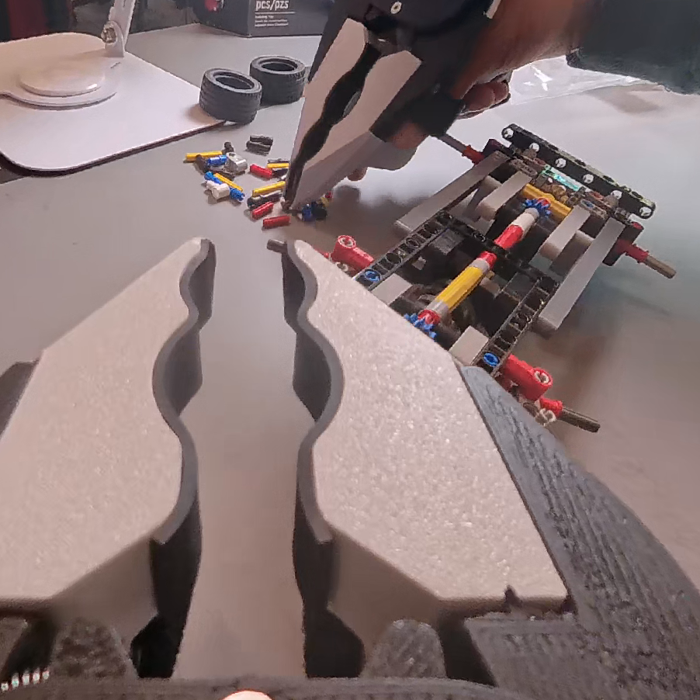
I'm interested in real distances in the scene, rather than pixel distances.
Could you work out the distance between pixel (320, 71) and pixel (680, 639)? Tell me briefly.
The 3D distance between pixel (320, 71) and pixel (680, 639) comes to 13.0 in.
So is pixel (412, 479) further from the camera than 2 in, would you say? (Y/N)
Y
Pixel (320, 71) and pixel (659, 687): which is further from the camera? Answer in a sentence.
Between pixel (320, 71) and pixel (659, 687), the greater distance from the camera belongs to pixel (320, 71).
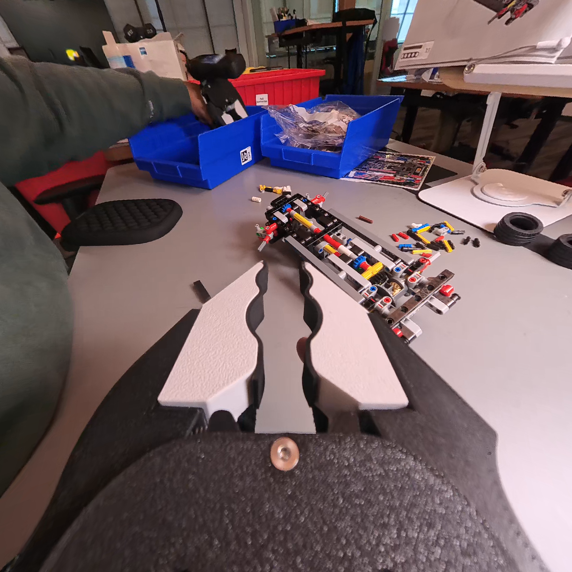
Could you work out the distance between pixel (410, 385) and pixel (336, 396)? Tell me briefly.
The 3D distance between pixel (410, 385) and pixel (336, 396) comes to 0.8 in.
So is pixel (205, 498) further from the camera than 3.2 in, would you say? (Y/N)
N
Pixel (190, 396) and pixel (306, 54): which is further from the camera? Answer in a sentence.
Between pixel (190, 396) and pixel (306, 54), the greater distance from the camera belongs to pixel (306, 54).
